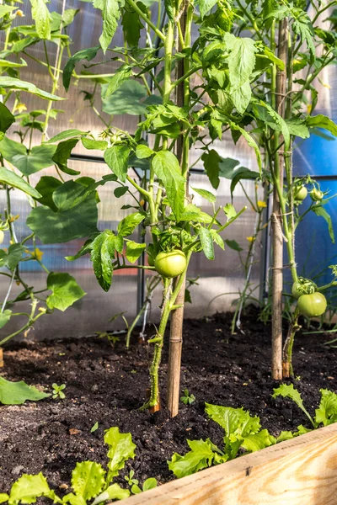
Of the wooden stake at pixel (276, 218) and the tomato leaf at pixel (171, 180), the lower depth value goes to the tomato leaf.
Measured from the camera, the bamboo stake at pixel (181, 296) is 1.58 m away.
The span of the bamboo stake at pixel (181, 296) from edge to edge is 0.02 m.
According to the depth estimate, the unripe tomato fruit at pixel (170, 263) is 1.41 m from the camera.
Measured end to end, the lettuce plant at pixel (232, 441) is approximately 0.18 m.
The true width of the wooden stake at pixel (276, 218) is 0.02 m.
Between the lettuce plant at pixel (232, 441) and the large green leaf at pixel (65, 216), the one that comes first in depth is the lettuce plant.
